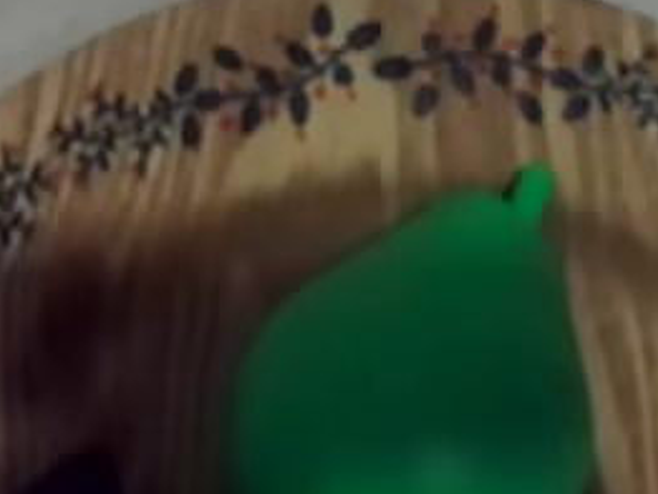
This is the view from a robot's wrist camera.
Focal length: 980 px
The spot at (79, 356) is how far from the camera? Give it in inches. I'd say 8.8 in.
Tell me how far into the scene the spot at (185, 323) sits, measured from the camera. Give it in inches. I'd say 8.9 in.
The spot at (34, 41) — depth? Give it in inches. 9.8 in from the camera.
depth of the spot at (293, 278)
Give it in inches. It's 8.9 in away.
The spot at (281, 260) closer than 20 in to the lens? Yes.
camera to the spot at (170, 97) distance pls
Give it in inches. The spot at (170, 97) sits about 9.0 in away.
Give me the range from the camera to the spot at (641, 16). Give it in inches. I'd say 8.8 in.
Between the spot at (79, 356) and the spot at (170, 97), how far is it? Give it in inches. I get 2.5 in.
